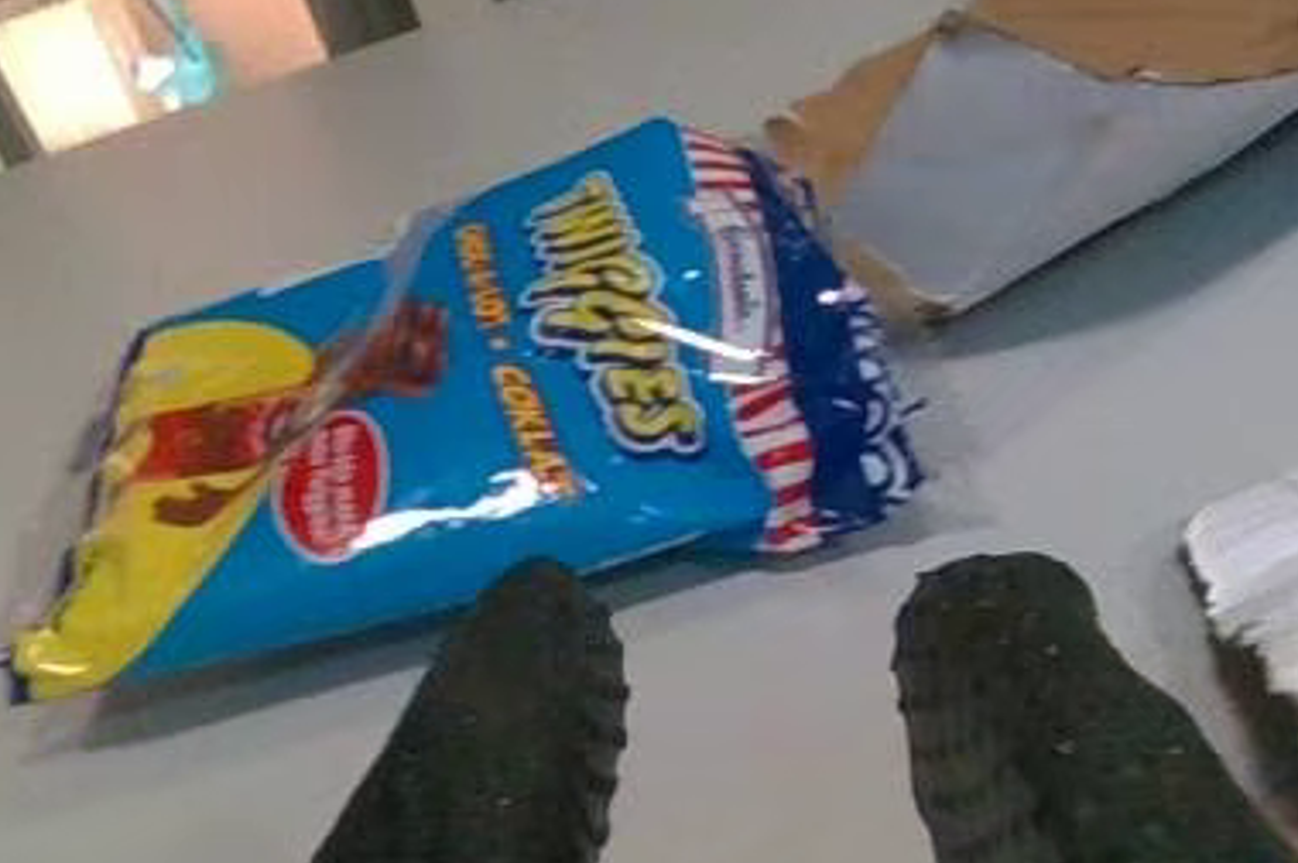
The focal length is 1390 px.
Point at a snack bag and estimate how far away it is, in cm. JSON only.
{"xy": [614, 361], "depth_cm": 21.8}
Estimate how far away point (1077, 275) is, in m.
0.259
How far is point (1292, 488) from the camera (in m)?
0.190
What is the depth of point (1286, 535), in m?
0.181
